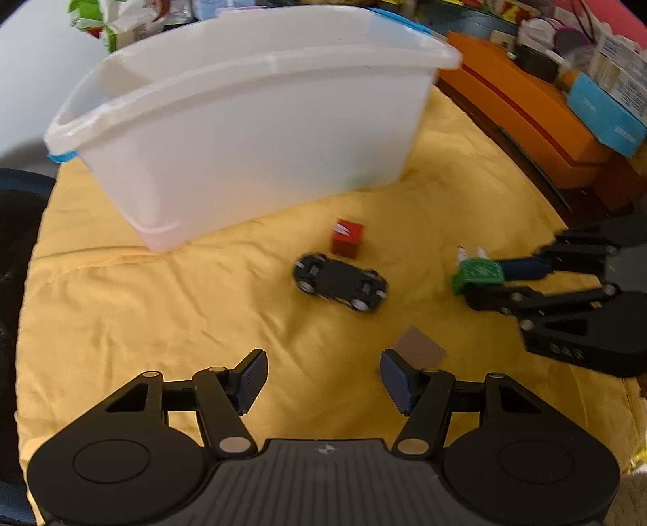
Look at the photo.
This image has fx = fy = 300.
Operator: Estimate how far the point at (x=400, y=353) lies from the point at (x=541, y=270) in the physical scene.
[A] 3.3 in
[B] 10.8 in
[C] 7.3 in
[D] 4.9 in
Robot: D
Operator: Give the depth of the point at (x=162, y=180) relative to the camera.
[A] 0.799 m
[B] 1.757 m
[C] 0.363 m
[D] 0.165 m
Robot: D
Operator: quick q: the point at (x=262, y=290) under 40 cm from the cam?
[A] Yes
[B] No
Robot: A
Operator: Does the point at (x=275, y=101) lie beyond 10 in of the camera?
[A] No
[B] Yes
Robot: A
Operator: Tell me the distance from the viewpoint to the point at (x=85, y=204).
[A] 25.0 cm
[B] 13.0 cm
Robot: A
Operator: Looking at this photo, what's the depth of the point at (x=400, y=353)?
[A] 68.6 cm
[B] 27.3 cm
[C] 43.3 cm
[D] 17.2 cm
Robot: D
